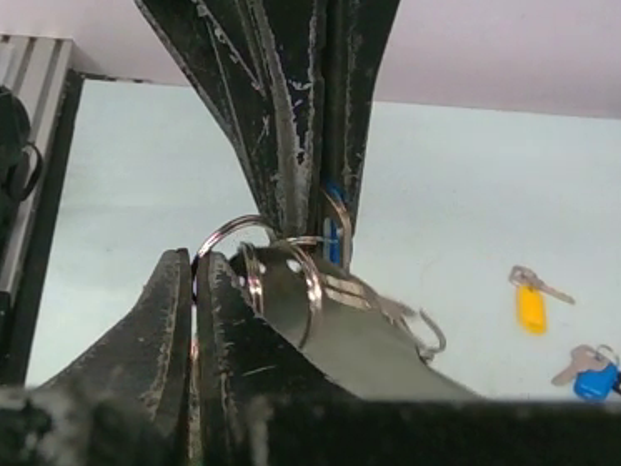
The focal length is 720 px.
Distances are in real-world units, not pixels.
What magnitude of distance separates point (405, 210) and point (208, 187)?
18.1cm

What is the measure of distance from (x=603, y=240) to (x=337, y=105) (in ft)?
2.019

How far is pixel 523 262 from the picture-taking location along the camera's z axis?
2.152 feet

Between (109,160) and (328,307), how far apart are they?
544mm

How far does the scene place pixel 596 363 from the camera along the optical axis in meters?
0.587

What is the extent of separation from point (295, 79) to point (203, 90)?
0.129ft

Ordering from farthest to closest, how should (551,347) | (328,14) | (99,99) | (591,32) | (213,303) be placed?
(591,32) → (99,99) → (551,347) → (328,14) → (213,303)

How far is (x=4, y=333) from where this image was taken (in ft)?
1.598

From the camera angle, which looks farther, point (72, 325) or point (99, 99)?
point (99, 99)

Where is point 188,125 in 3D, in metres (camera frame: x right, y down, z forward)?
(-0.123, -0.108, 0.704)

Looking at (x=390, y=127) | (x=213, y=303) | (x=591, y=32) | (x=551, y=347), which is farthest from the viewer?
(x=591, y=32)

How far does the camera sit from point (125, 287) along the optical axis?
546 mm

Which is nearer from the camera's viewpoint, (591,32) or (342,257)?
(342,257)

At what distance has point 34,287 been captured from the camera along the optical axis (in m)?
0.527

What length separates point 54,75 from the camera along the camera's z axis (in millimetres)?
716

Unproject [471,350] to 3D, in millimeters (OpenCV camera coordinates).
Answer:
(119, 88, 574)

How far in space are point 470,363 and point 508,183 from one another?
0.770 ft

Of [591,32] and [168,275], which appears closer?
[168,275]

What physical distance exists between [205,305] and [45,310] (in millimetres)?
446

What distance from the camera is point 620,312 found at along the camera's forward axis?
2.090 ft

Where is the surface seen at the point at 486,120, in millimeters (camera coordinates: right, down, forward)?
(188, -124, 810)

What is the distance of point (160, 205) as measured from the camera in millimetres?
617

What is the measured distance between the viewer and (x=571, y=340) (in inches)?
23.76
